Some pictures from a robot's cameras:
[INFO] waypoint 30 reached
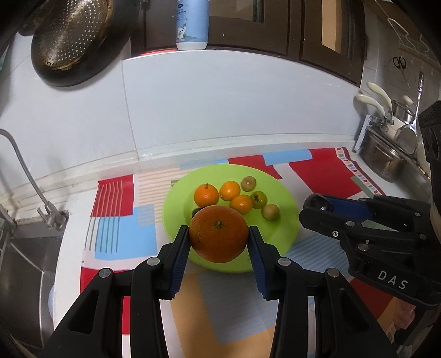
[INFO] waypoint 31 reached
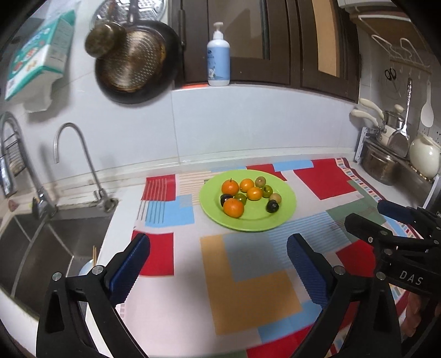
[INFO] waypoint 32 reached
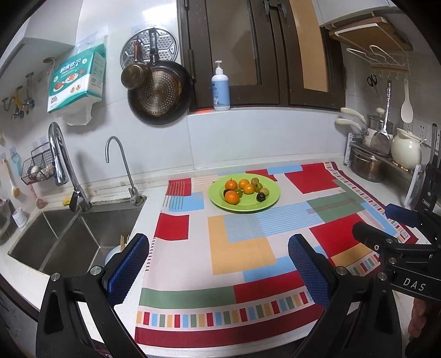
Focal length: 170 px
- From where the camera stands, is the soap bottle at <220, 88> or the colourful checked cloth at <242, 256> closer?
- the colourful checked cloth
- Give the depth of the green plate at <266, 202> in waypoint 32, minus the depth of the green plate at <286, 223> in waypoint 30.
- 20.6 cm
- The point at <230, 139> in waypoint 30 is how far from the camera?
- 35.8 cm
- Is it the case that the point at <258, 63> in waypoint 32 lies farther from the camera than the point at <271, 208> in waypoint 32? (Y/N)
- Y
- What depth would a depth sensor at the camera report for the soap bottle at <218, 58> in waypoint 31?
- 32.9 cm
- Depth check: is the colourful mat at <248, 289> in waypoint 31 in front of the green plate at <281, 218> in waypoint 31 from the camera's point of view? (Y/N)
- Y
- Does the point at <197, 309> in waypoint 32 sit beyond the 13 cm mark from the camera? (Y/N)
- Y
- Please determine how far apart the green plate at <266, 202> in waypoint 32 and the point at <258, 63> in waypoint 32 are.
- 53.4 cm
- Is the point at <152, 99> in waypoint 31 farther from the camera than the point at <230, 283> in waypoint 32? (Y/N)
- Y
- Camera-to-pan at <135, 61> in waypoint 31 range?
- 25.8 cm
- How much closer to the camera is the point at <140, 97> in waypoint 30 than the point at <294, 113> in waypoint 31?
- 19.1 cm
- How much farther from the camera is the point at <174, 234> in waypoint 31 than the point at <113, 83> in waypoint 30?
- 10.1 cm
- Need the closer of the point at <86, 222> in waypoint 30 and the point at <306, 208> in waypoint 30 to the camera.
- the point at <306, 208> in waypoint 30
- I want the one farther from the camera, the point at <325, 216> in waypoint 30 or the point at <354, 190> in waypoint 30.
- the point at <354, 190> in waypoint 30
